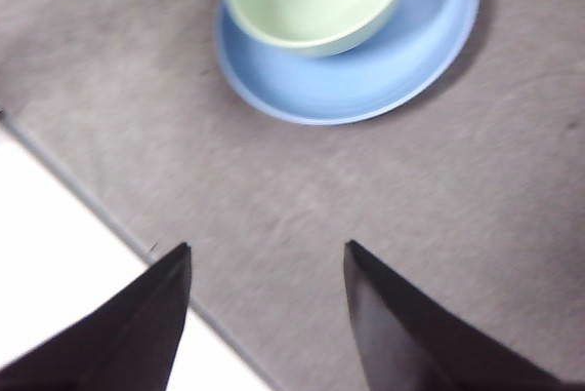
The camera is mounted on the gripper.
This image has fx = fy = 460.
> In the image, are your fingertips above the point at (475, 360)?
yes
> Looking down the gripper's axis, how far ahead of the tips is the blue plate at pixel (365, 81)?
approximately 243 mm
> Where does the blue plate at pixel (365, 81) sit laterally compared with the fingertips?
right by 76 mm
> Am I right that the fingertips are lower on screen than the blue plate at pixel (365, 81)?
yes
